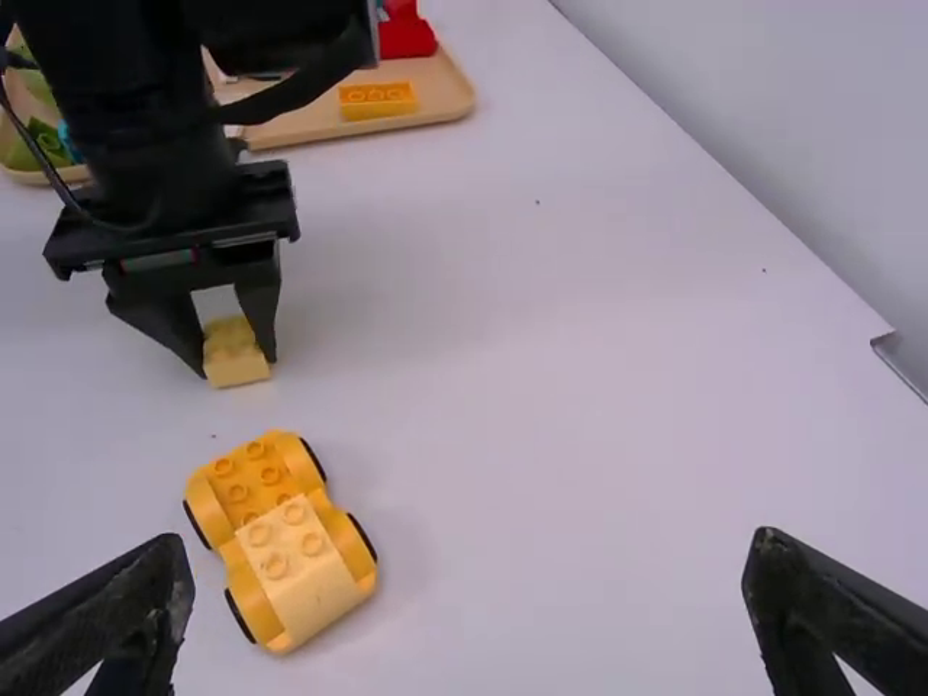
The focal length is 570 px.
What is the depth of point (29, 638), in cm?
6.2
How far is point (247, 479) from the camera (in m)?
0.27
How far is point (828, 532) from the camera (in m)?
0.29
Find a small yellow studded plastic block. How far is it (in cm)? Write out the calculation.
Location: (366, 102)
Edge pixels: (340, 104), (415, 96)
Span in pixels = √((415 - 340)² + (104 - 96)²) = 75 px
Actual span ≈ 6.3 cm
Depth = focal length · actual span / span in pixels = 570 · 6.3 / 75 = 47.9 cm
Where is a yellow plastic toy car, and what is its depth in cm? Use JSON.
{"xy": [300, 558], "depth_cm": 22.9}
